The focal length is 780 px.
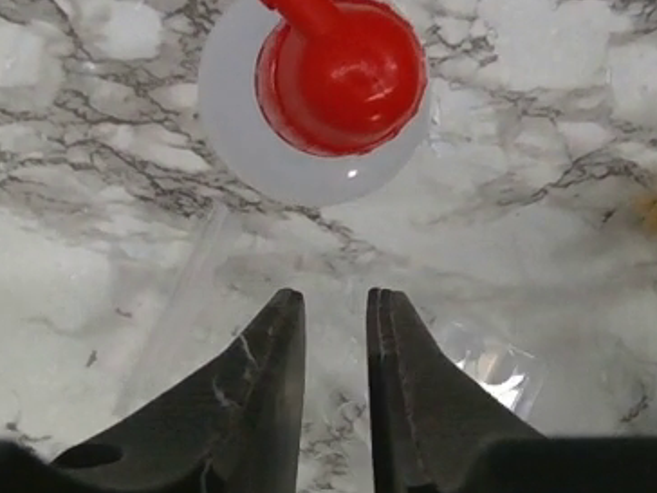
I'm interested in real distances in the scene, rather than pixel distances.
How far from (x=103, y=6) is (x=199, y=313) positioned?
113 millimetres

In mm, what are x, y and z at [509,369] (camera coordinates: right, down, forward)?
(73, 49, 313)

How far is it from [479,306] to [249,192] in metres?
0.100

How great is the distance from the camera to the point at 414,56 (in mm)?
148

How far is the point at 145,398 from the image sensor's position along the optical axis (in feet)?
0.954

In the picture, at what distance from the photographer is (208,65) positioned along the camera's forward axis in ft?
0.617

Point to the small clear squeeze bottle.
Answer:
[338, 83]

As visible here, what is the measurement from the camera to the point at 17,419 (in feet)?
0.933

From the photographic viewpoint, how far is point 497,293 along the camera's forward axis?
12.13 inches

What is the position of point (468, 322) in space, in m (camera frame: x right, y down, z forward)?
(0.056, 0.030, 0.307)

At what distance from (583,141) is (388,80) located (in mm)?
186

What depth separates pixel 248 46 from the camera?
17.8 cm

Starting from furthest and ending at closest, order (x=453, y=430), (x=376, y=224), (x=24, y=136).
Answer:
(x=376, y=224)
(x=24, y=136)
(x=453, y=430)

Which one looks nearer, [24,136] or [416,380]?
[416,380]

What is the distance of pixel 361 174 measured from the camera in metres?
0.192

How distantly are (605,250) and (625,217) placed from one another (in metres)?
0.016

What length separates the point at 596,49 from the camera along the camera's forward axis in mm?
303
